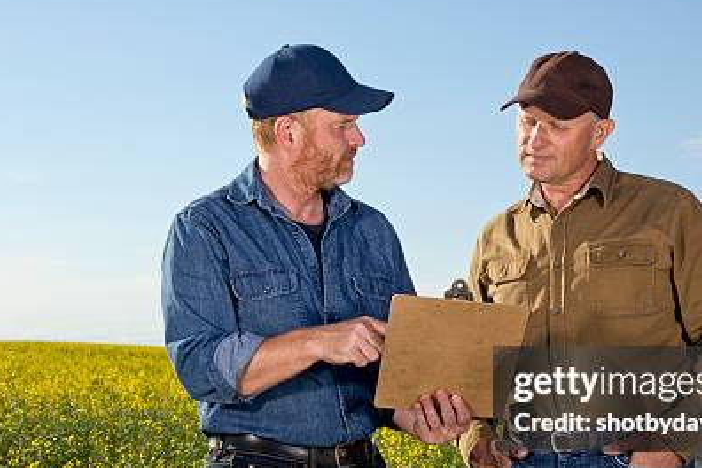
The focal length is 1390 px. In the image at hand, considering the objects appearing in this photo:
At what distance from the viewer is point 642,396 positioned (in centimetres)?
280

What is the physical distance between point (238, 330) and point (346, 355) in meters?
0.30

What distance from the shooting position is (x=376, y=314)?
3.02 m

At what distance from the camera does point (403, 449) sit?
7.60 m

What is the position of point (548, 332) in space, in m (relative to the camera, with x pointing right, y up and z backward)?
(0.41, -0.20, -2.89)

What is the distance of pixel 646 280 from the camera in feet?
9.18

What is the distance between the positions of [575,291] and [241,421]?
2.40ft

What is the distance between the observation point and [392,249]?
3.12m

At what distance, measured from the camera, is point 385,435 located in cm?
867

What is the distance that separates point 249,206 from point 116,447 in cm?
662

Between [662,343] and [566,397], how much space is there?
227 mm

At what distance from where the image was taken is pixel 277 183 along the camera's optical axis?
298 centimetres

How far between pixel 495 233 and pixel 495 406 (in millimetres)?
428

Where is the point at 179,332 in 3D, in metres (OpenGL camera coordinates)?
(-0.35, -0.20, -2.82)

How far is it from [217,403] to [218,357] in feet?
0.41

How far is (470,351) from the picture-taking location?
2.71m

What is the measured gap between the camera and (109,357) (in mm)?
22364

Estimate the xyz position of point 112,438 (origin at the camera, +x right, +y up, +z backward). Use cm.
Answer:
(-165, -142, -963)
